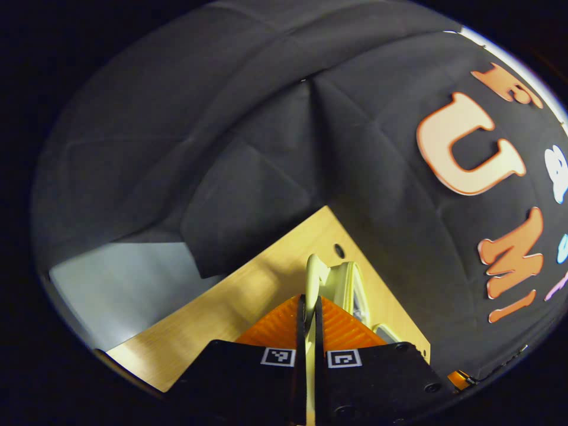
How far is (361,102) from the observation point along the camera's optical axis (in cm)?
48.1

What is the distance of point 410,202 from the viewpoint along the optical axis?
514mm

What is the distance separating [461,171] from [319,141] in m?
0.496

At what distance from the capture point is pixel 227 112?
0.504m

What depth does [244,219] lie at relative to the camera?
2.612 feet

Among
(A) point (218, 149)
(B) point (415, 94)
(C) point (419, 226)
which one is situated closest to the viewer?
(B) point (415, 94)

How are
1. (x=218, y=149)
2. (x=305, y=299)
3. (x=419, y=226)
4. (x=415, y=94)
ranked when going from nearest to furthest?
(x=305, y=299) < (x=415, y=94) < (x=419, y=226) < (x=218, y=149)

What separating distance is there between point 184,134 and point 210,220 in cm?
44.5

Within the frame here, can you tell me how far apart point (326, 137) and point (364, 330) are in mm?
647

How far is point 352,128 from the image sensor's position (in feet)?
1.746

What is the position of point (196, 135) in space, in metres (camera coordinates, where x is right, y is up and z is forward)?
(-0.297, 0.285, 0.527)

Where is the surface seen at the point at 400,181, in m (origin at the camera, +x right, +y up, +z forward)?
(0.366, 0.116, 0.510)

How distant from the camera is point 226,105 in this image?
0.475 meters

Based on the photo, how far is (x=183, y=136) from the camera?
498mm

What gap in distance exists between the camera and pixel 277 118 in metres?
0.596

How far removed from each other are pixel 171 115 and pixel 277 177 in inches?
18.49

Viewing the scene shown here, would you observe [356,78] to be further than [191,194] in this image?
No

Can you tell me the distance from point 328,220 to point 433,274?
0.503 metres

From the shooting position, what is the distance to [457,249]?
0.445 m

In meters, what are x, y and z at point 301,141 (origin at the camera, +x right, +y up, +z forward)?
(0.055, 0.294, 0.636)

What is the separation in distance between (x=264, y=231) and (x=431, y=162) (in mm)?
704

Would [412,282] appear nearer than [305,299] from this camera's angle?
No
